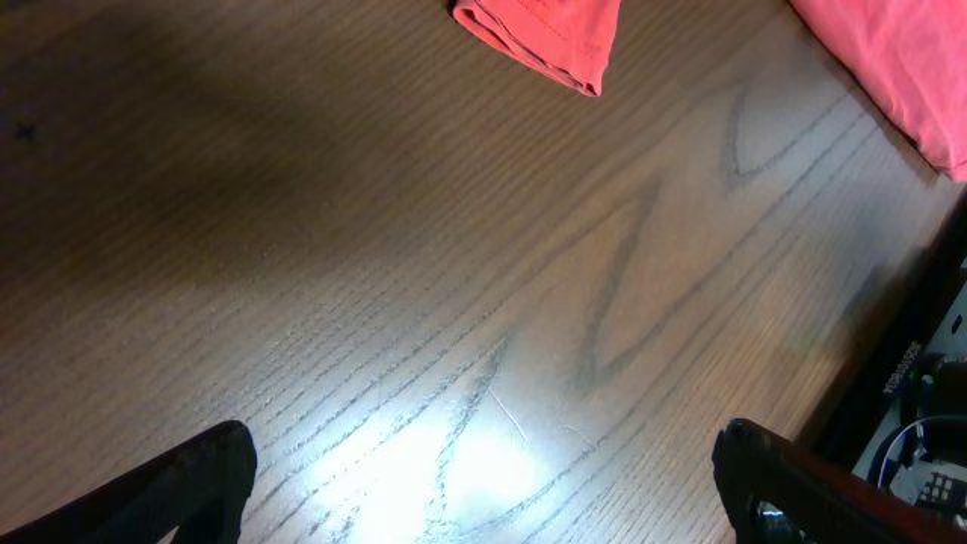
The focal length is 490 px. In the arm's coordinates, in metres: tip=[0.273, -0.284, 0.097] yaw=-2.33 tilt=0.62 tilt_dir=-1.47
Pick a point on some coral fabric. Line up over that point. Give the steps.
Coral fabric: at (895, 38)
Going straight down, the gripper lands at: (368, 358)
Offset right in the image ≈ 0.326 m
Offset up in the image ≈ 0.187 m
Image right, in the arm's axes = (cos(yaw), sin(yaw)) = (cos(-2.33), sin(-2.33)) = (-0.688, -0.725)
Image up, in the arm's axes = (-sin(yaw), cos(yaw)) = (0.725, -0.688)
Move = offset right × image right + offset up × image up = 0.326 × (-0.688, -0.725) + 0.187 × (0.725, -0.688) = (-0.089, -0.365) m
Goal = tip + move = (0.273, -0.284) + (-0.089, -0.365) = (0.184, -0.649) m
Distance to move = √((-0.089)² + (-0.365)²) = 0.376 m
Lined up already (within 0.02 m)? 0.376 ≥ 0.02, so no
